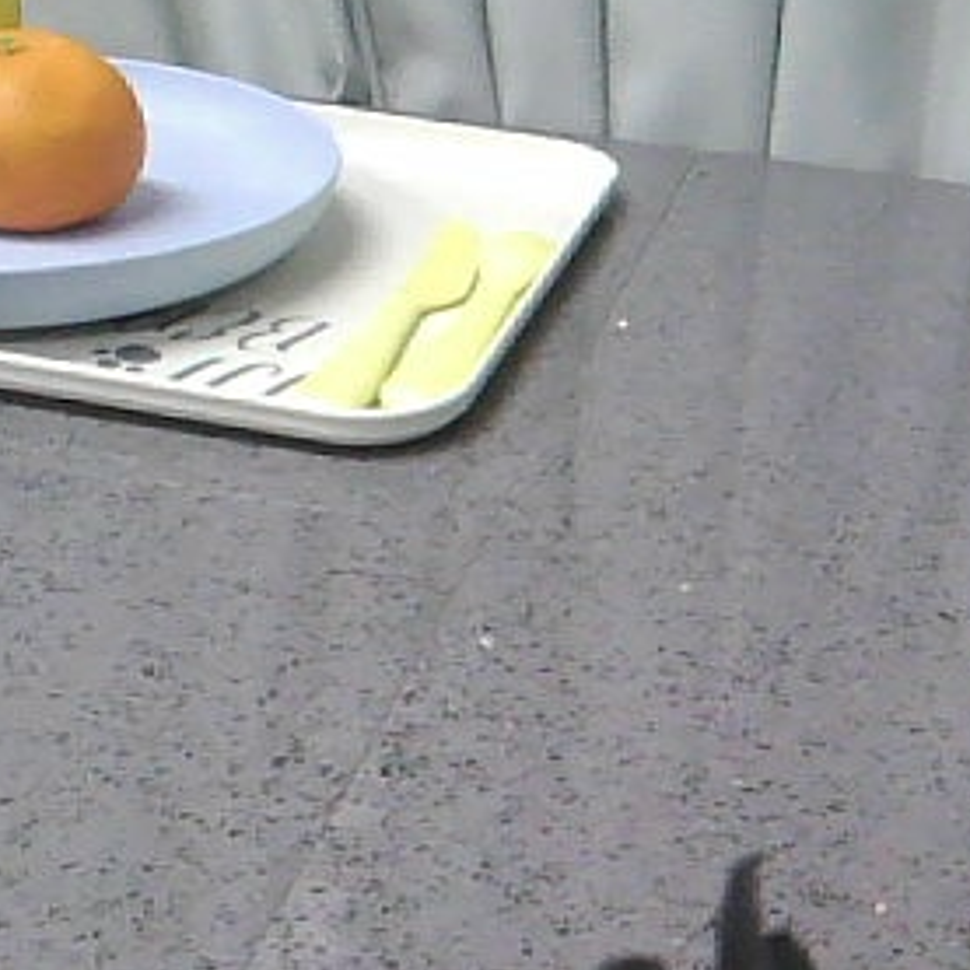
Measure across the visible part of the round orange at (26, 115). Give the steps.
Physical span ≈ 6.4 cm
Edge pixels: (26, 29), (26, 229)
Span in the image = 229 - 29 = 200 px
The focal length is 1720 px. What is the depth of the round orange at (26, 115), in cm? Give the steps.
Distance from the camera = focal length * physical span / span in the image = 1720 * 6.4 / 200 = 55.0 cm
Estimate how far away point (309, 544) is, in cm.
44.0
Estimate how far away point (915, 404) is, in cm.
54.5
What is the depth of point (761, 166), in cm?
73.8
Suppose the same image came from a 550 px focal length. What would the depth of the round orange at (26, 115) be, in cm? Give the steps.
Distance from the camera = focal length * physical span / span in the image = 550 * 6.4 / 200 = 17.6 cm
